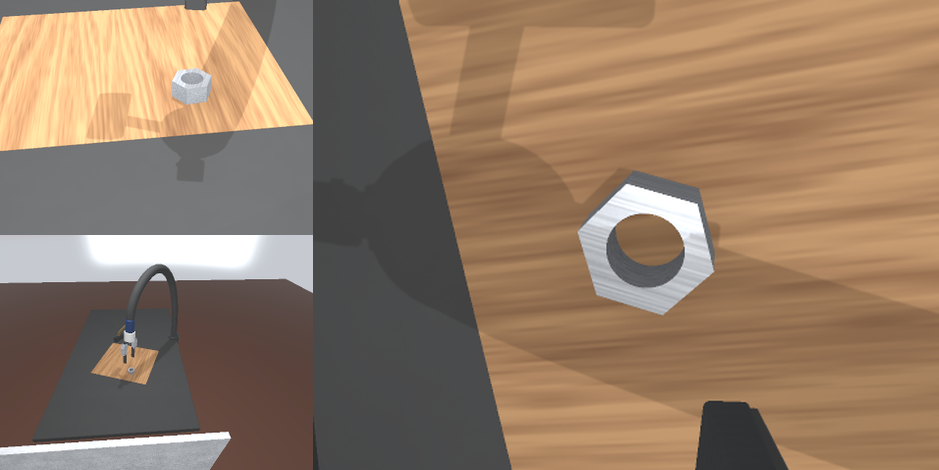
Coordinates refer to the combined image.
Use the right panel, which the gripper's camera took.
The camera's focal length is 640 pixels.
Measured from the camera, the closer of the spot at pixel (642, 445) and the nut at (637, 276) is the nut at (637, 276).
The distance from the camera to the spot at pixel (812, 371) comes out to 23 cm.
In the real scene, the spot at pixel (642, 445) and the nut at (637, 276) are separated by 8 cm, point to point.
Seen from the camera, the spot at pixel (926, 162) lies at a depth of 20 cm.
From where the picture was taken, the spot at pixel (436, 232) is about 23 cm away.
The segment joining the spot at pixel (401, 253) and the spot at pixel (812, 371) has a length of 16 cm.
